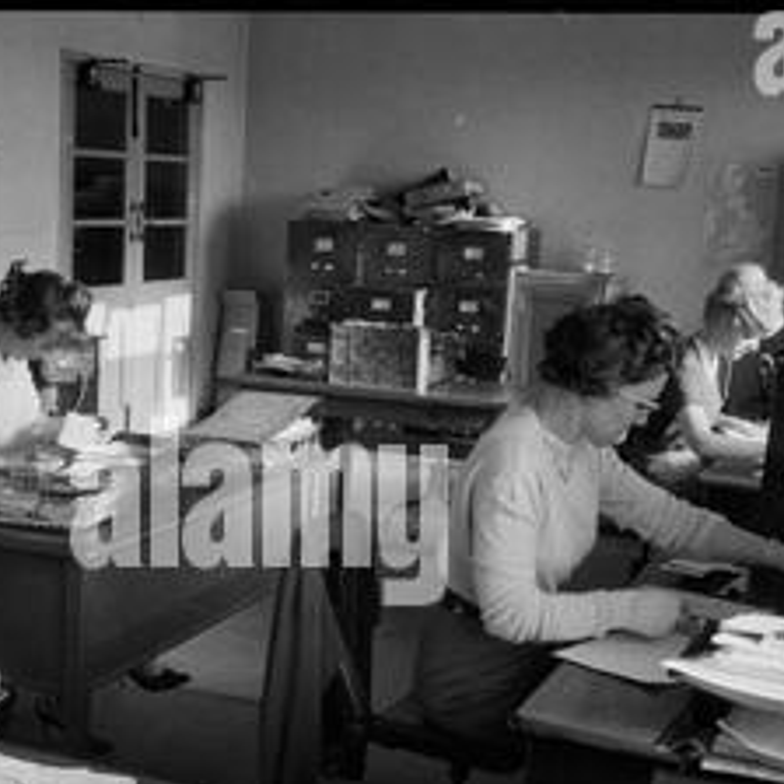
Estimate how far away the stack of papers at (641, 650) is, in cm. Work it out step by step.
Edge pixels: (555, 653), (749, 608)
Actual size ≈ 28.1 cm
Size in pixels = √((749 − 555)² + (653 − 608)²) = 199 px
Focal length ≈ 1410 px
Depth = focal length × actual size / size in pixels = 1410 × 28.1 / 199 = 199.1 cm
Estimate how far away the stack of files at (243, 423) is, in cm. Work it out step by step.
Edge pixels: (191, 426), (308, 435)
Actual size ≈ 32.0 cm
Size in pixels = √((308 − 191)² + (435 − 426)²) = 117 px
Depth = focal length × actual size / size in pixels = 1410 × 32.0 / 117 = 385.6 cm
